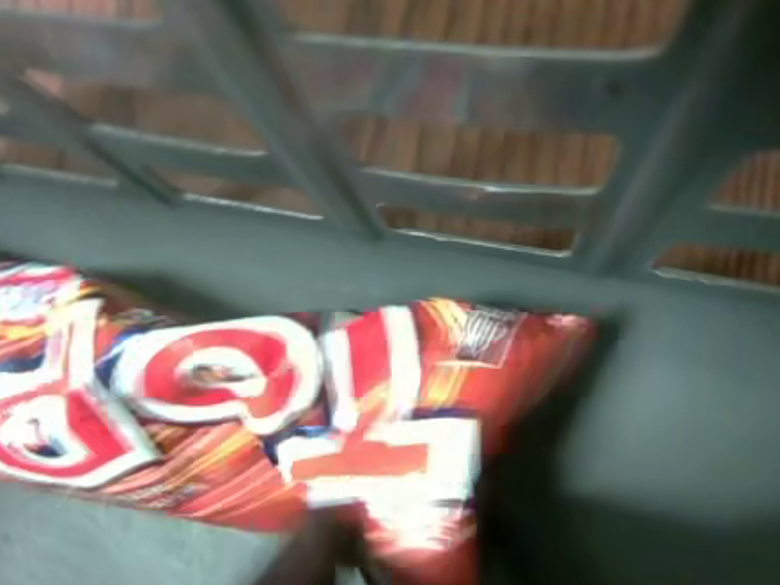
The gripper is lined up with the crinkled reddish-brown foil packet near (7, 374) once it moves 6 cm to the left and 3 cm up.
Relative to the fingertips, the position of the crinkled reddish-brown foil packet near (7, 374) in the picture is higher.
